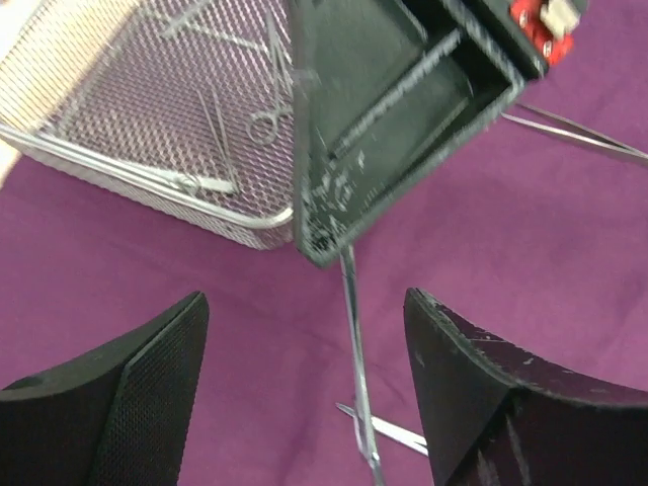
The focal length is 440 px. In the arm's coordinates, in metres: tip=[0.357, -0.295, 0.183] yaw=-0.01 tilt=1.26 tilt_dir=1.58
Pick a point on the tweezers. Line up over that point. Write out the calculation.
Tweezers: at (580, 136)
Where the gripper would land: (324, 360)
Offset right in the image ≈ 0.207 m
Offset up in the image ≈ 0.172 m
Image right, in the arm's axes = (cos(yaw), sin(yaw)) = (cos(-0.01), sin(-0.01)) = (1.000, -0.010)
Image up, in the arm's axes = (-sin(yaw), cos(yaw)) = (0.010, 1.000)
Move = offset right · image right + offset up · image up = 0.207 · (1.000, -0.010) + 0.172 · (0.010, 1.000) = (0.209, 0.170) m
Goal = tip + move = (0.357, -0.295) + (0.209, 0.170) = (0.566, -0.125) m
Distance to move = √(0.209² + 0.170²) = 0.269 m
Lined up already (within 0.02 m)? 0.269 ≥ 0.02, so no
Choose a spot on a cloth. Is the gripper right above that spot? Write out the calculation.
Cloth: at (562, 242)
Where the gripper would land: (324, 360)
Offset right in the image ≈ 0.176 m
Offset up in the image ≈ 0.083 m
Image right, in the arm's axes = (cos(yaw), sin(yaw)) = (cos(-0.01), sin(-0.01)) = (1.000, -0.010)
Image up, in the arm's axes = (-sin(yaw), cos(yaw)) = (0.010, 1.000)
Move = offset right · image right + offset up · image up = 0.176 · (1.000, -0.010) + 0.083 · (0.010, 1.000) = (0.177, 0.081) m
Goal = tip + move = (0.357, -0.295) + (0.177, 0.081) = (0.534, -0.214) m
Distance to move = √(0.177² + 0.081²) = 0.195 m
Lined up (within 0.02 m)? 0.195 ≥ 0.02, so no
